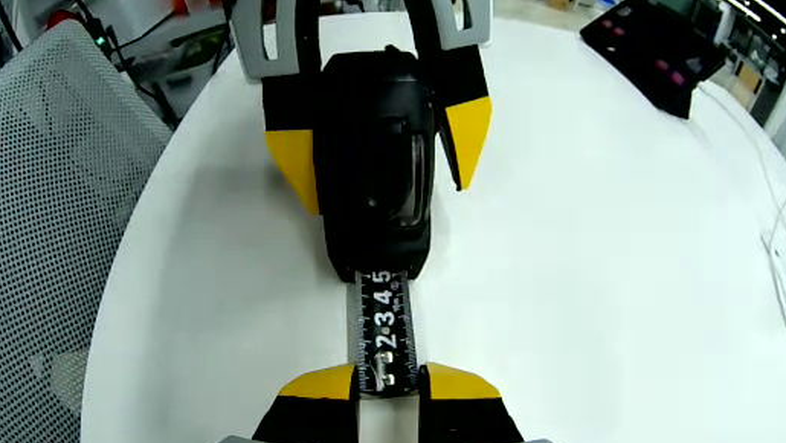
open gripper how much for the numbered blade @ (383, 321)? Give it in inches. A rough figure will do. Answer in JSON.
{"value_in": 1}
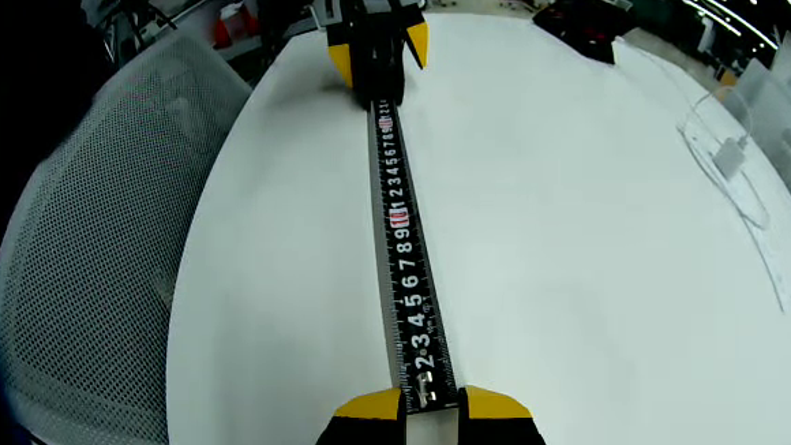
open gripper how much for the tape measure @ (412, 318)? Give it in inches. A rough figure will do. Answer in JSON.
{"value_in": 1}
